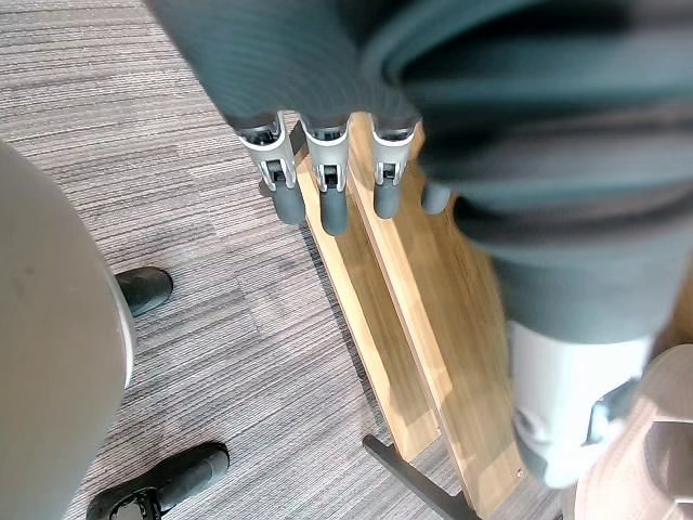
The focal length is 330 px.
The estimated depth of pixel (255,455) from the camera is 53.9 centimetres.
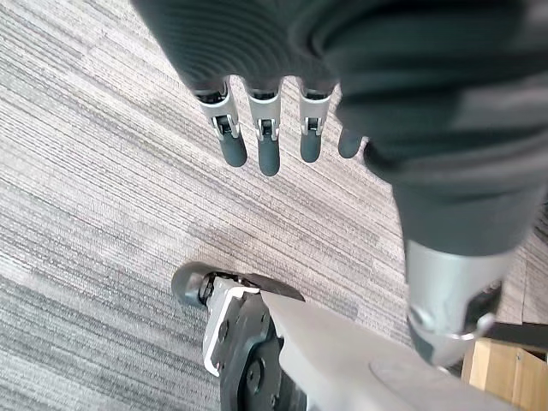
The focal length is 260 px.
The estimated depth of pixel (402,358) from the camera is 9.2 centimetres.
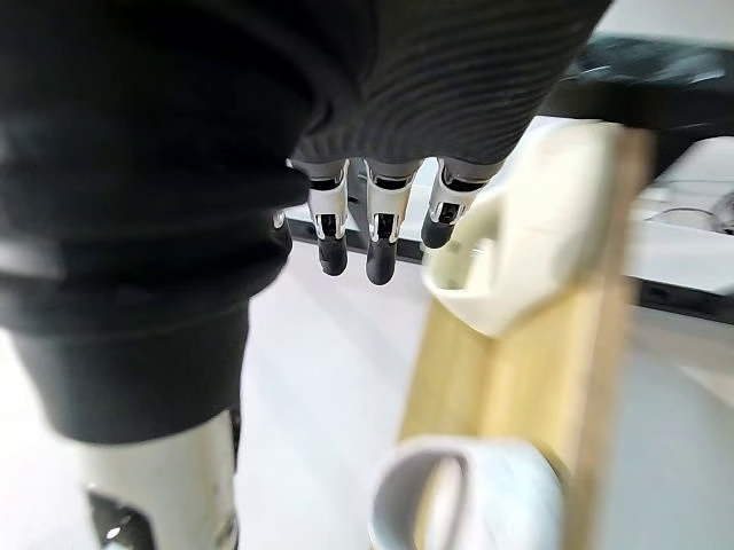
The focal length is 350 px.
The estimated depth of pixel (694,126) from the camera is 16.3 centimetres.
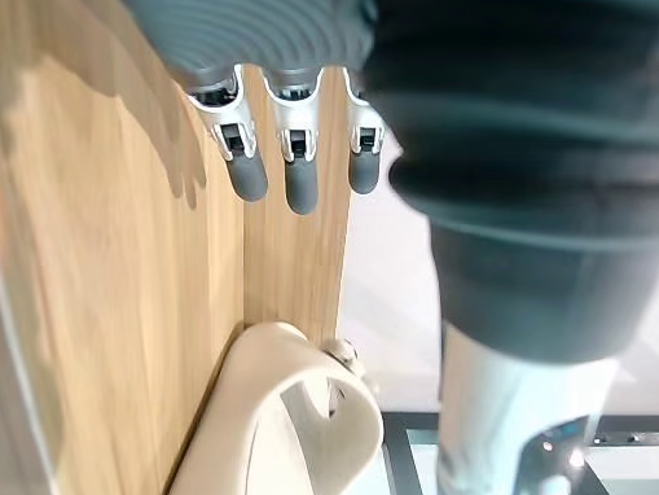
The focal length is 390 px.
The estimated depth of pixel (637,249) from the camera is 5.5 centimetres.
